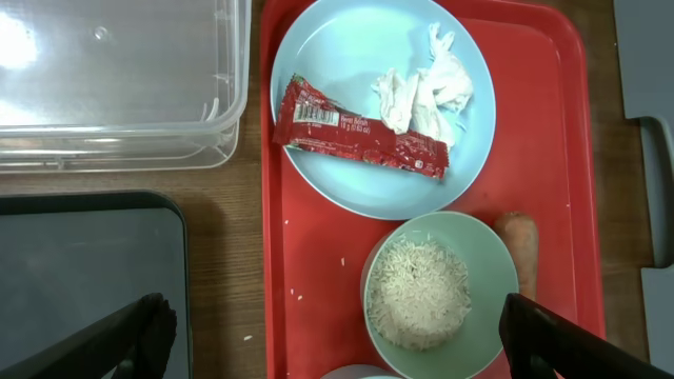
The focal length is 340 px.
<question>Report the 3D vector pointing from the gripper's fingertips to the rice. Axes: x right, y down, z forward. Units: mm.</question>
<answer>[65, 45, 167]</answer>
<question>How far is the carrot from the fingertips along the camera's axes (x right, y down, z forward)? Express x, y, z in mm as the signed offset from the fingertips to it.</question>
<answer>[145, 12, 175]</answer>
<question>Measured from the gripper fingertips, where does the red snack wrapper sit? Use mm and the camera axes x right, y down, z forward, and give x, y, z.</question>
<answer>[16, -77, 150]</answer>
